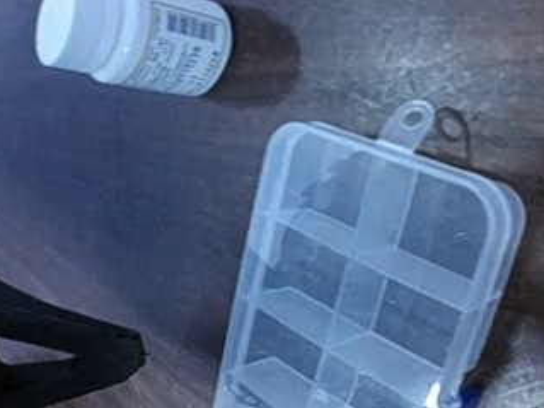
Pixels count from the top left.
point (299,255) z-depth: 6.2 inches.
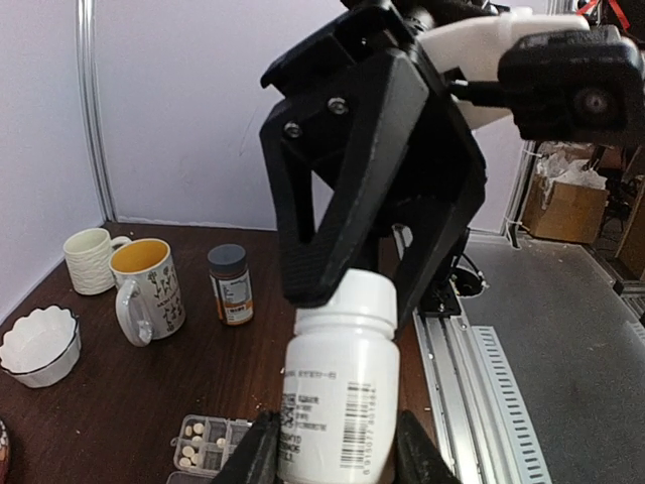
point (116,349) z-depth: 15.8 inches.
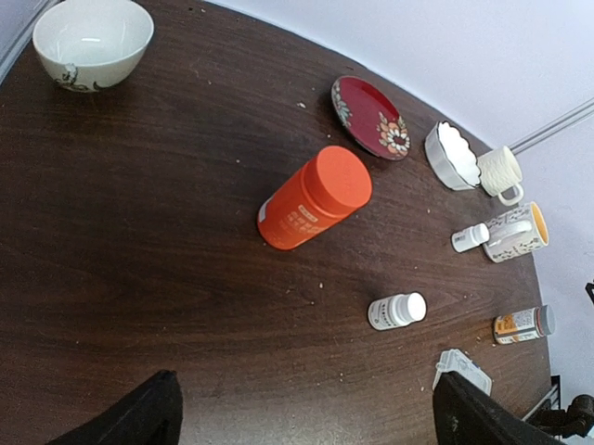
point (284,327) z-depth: 10.9 inches.
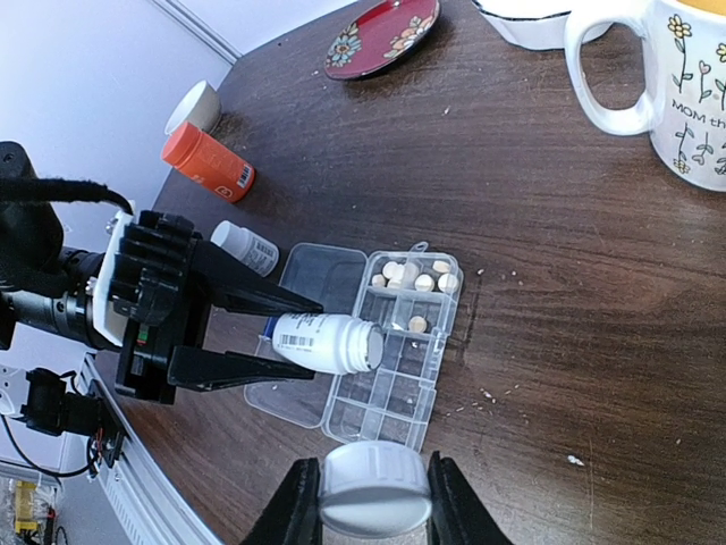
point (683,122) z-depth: 5.3 inches.
